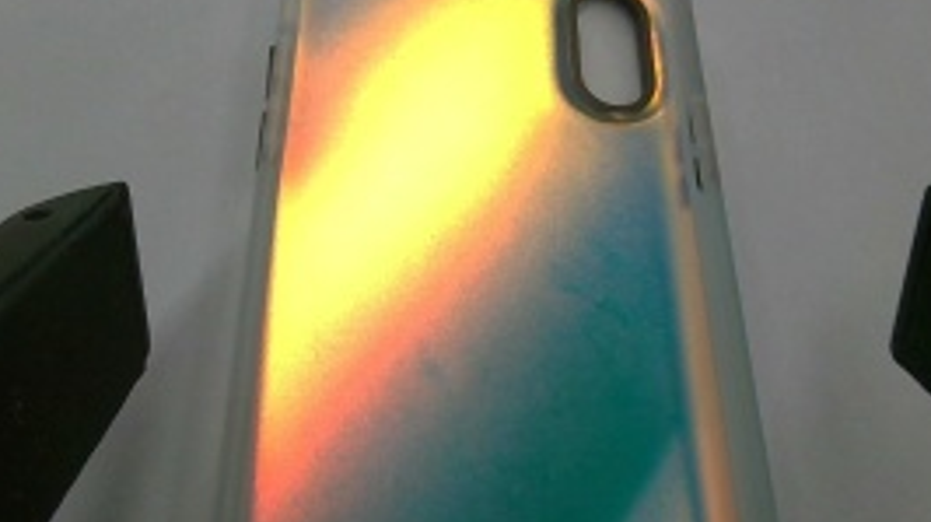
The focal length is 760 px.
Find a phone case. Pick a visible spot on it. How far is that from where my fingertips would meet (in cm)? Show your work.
Where the fingertips would meet: pixel (505, 213), depth ~ 11.2 cm
Phone case: pixel (495, 464), depth ~ 10.8 cm
Forward = object depth - fingertip depth = 10.8 - 11.2 = -0.4 cm
Right of the fingertips ~ -0.2 cm
Down from the fingertips ~ 3.6 cm
Distance = sqrt(forward**2 + right**2 + down**2) = sqrt((-0.4)**2 + (-0.2)**2 + 3.6**2) = 3.6 cm
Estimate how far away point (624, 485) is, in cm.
11.0
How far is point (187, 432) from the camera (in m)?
0.104
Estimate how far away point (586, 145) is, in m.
0.136
